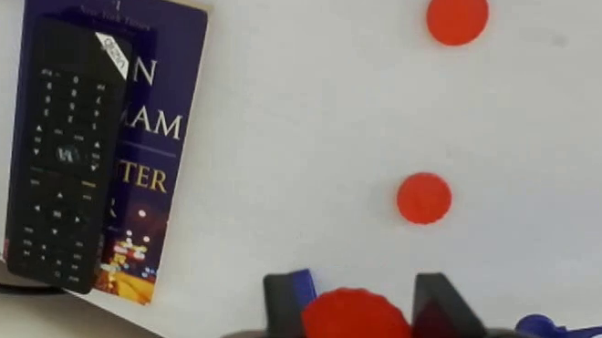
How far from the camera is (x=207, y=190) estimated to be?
41.8cm

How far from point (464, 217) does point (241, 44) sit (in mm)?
166

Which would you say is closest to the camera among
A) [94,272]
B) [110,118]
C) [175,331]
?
[110,118]

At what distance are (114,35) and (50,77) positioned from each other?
43mm

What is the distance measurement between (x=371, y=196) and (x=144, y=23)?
0.165 m

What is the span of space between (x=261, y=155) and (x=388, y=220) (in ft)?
0.284

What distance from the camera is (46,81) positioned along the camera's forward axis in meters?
0.360

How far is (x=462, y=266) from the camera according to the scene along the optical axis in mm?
417

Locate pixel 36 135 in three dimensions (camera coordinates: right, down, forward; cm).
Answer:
(-15.0, -1.9, 37.1)

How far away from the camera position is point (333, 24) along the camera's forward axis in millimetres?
384

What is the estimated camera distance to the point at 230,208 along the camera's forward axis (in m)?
0.420

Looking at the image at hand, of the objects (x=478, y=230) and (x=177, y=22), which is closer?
(x=177, y=22)

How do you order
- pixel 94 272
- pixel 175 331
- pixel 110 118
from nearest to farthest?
pixel 110 118 < pixel 94 272 < pixel 175 331

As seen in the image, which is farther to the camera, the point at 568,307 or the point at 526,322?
the point at 568,307

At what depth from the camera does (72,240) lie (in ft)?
1.289

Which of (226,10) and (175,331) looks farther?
(175,331)

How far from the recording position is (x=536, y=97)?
385 millimetres

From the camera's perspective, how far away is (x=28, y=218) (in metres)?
0.390

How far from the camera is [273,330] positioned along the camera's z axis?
133 mm

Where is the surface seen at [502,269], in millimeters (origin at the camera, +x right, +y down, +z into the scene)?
(121, 62, 415)

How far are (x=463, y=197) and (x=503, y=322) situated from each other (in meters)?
0.087

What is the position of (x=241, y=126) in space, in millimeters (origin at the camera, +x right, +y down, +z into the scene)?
(-36, -25, 404)

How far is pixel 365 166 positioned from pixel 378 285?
0.259ft
